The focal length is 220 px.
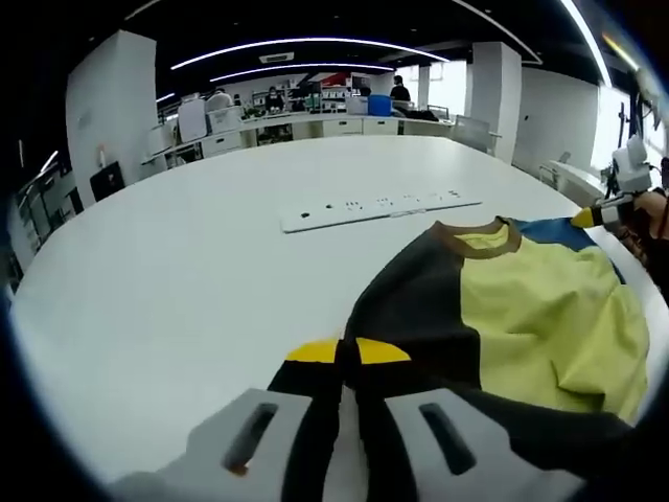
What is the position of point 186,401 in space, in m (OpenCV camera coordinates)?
(-0.096, 0.094, 0.082)

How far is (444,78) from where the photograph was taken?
157.43 inches

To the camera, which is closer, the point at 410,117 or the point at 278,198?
the point at 278,198

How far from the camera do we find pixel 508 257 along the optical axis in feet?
0.55

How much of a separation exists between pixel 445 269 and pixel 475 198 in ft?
0.71

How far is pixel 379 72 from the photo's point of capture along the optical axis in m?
5.21

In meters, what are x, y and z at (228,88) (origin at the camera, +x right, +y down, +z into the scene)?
(-3.284, -4.459, 4.398)

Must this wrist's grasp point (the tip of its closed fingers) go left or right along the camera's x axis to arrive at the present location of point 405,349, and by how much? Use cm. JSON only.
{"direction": "right", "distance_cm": 3.7}

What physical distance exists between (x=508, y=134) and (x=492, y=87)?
94.9 centimetres

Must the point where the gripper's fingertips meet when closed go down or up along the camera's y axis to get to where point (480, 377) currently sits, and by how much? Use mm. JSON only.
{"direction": "down", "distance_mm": 25}

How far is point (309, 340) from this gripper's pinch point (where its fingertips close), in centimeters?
2.1

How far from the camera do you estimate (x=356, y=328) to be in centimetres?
12.4

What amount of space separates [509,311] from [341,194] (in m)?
0.25

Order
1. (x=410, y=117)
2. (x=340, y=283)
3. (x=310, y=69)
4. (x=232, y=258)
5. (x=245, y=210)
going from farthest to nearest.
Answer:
(x=310, y=69), (x=410, y=117), (x=245, y=210), (x=232, y=258), (x=340, y=283)

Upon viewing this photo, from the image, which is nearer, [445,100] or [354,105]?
[354,105]

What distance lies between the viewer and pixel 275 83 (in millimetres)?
4752

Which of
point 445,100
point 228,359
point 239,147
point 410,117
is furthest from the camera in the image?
point 445,100

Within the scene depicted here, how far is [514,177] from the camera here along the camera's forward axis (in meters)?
0.44

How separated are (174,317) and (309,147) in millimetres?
554

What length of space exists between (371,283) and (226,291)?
0.378 ft

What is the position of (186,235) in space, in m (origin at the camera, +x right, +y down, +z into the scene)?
(-0.198, -0.013, 0.226)

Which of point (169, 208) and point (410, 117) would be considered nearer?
point (169, 208)

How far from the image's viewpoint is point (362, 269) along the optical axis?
0.590ft

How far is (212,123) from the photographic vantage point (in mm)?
1459

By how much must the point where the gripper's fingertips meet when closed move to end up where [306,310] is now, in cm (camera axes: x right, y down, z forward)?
(-2.3, -0.6, 2.2)

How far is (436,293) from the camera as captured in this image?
141mm

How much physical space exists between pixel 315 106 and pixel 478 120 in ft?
12.84
